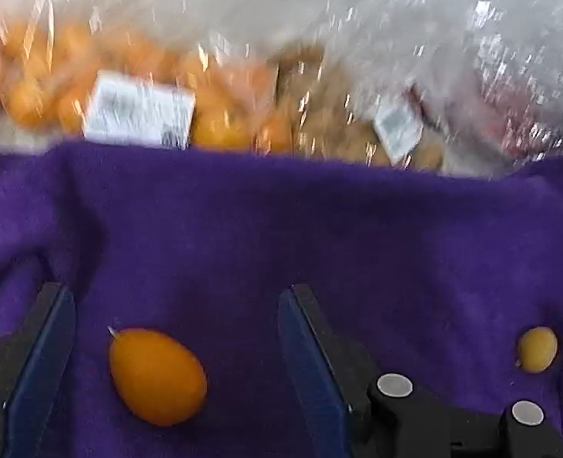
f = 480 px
At what distance from the camera does the surface at [503, 23] appear (cm)?
roughly 29.5 cm
What distance separates the surface at [34, 42] from the camera (cm)?
roughly 22.5 cm
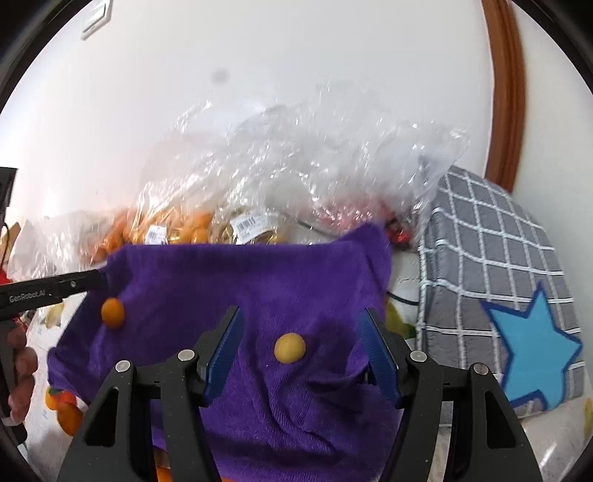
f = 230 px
At what distance from the camera does the surface at [198, 319] appear (cm)?
roughly 20.6 cm
What distance separates the surface at [402, 212] from the camera (cm)?
roughly 22.4 cm
